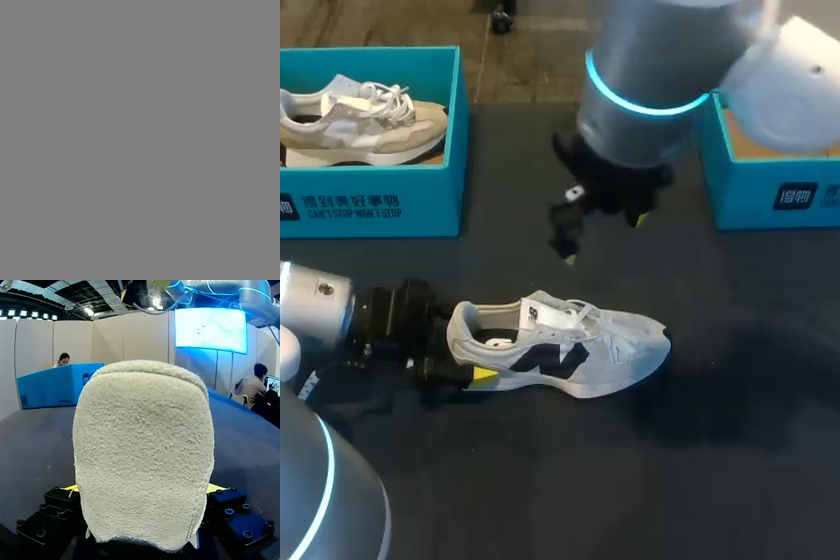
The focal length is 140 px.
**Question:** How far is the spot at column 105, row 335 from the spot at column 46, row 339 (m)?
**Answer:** It's about 1.13m.

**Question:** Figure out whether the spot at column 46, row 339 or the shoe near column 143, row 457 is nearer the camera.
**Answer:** Pretty sure it's the shoe near column 143, row 457.

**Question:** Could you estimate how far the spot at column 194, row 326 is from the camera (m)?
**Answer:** The spot at column 194, row 326 sits about 1.56m away.

